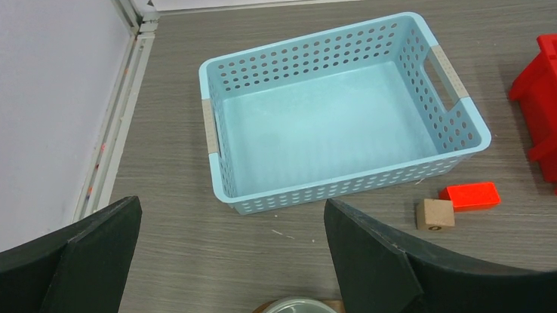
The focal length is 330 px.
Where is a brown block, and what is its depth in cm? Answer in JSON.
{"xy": [435, 213], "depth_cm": 36.2}
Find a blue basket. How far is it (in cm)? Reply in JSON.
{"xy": [331, 124], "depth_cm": 46.0}
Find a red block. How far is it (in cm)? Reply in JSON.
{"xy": [475, 196], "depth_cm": 36.5}
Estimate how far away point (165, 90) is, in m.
0.55
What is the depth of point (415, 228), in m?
0.39
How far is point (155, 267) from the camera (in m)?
0.42
